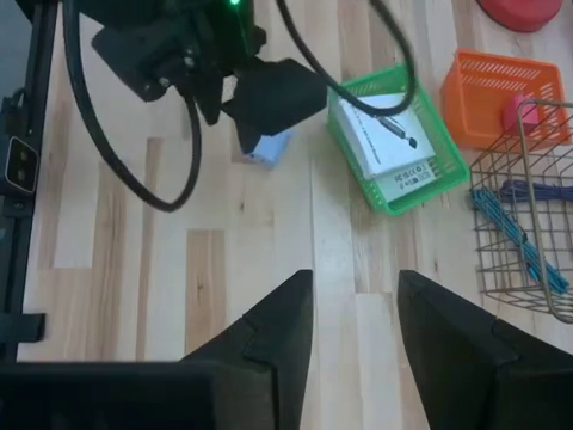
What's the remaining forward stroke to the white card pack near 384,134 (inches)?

12.3 in

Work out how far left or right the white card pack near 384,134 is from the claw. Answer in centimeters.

right: 5.6 cm

